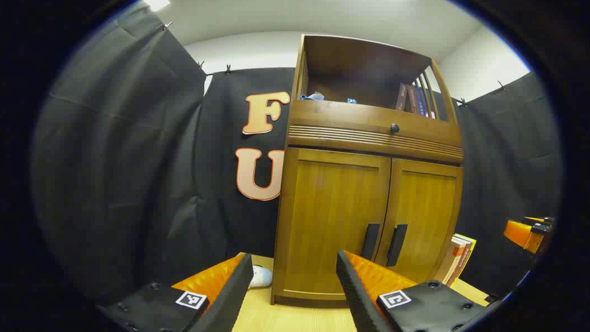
Q: Estimate how far from the lens the round knob near (394, 129) is.
A: roughly 41.8 centimeters
Q: i need the depth for the wooden shoe cabinet near (329, 221)
A: roughly 43.3 centimeters
Q: depth of the surface at (426, 80) relative to the surface at (365, 131), how much more
A: roughly 15.5 centimeters
Q: Please report the distance between the lens and the surface at (192, 201).
A: roughly 90.5 centimeters
Q: Tell me if the surface at (324, 50) is beyond 30 centimeters from the camera.
A: yes
Q: Work out how far the surface at (365, 131) is from the wooden shoe cabinet near (329, 221).
A: roughly 28.9 centimeters
Q: Report the depth value at the surface at (171, 173).
A: roughly 80.9 centimeters
Q: How far is the surface at (195, 84) from me, looking through this camera?
A: roughly 97.8 centimeters
